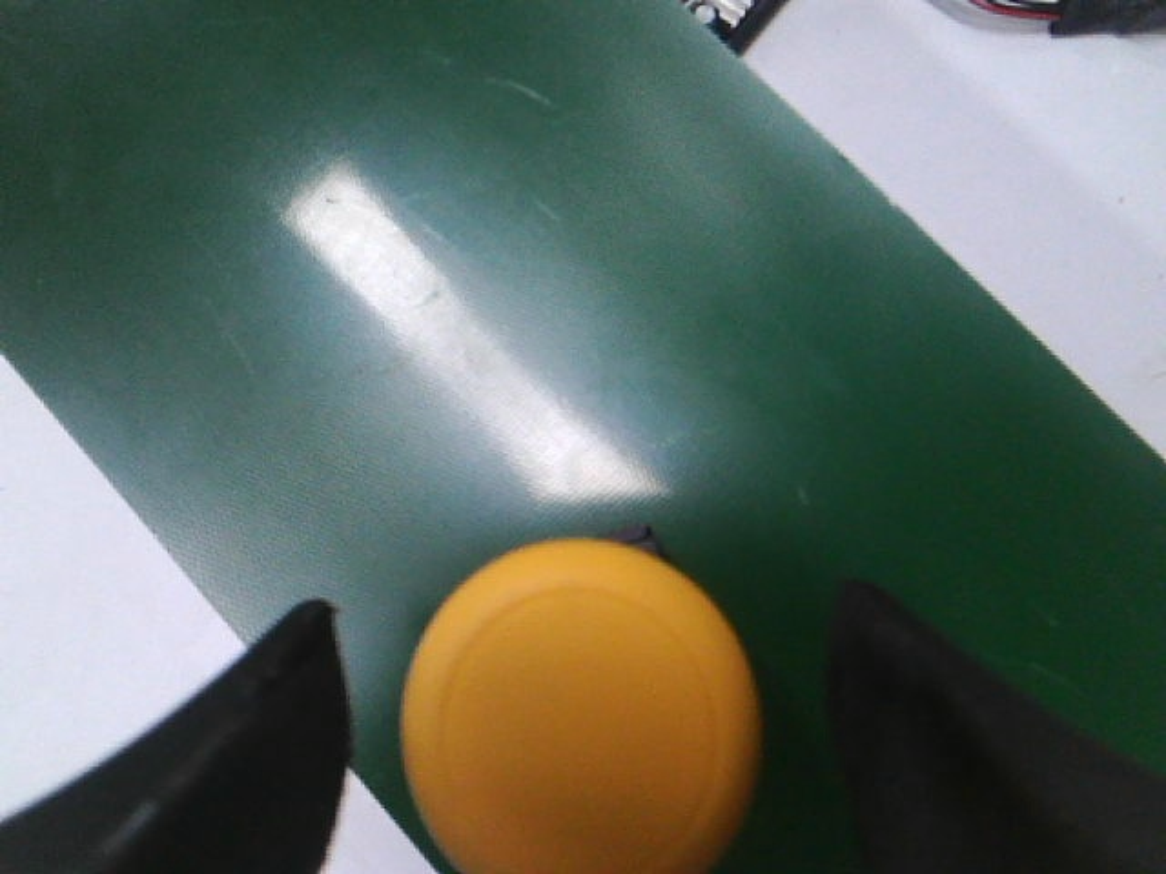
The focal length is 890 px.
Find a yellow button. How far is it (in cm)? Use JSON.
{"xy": [580, 714], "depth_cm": 10.4}
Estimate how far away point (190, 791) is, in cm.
8.1
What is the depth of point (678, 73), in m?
0.18
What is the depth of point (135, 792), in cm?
7.3
